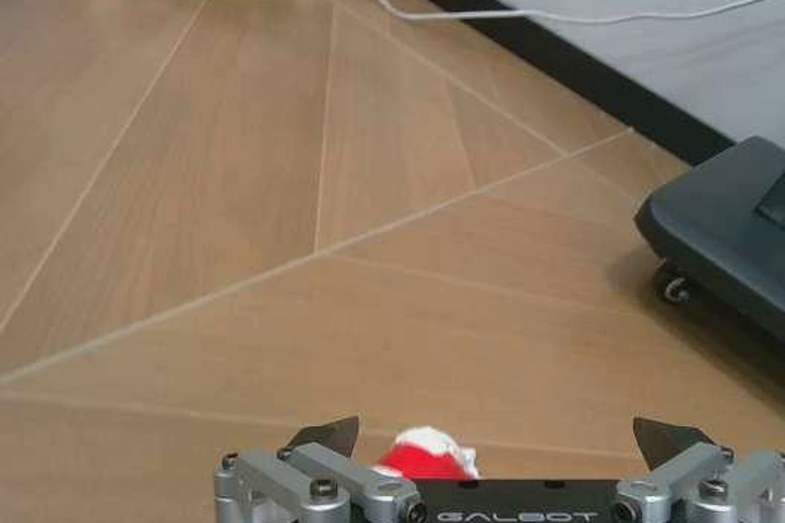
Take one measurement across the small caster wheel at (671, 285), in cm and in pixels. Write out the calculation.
True size ≈ 3.7 cm
Endpoints: (657, 271), (687, 301)
Size in pixels = √((687 - 657)² + (301 - 271)²) = 42 px
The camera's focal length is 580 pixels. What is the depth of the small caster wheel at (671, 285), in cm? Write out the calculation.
Distance from the camera = focal length × true size / size in pixels = 580 × 3.7 / 42 = 51.1 cm
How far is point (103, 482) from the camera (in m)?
0.24
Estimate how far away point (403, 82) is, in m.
0.68
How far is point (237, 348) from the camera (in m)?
0.31
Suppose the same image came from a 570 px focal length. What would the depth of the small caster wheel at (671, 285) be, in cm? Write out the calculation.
Distance from the camera = focal length × true size / size in pixels = 570 × 3.7 / 42 = 50.2 cm
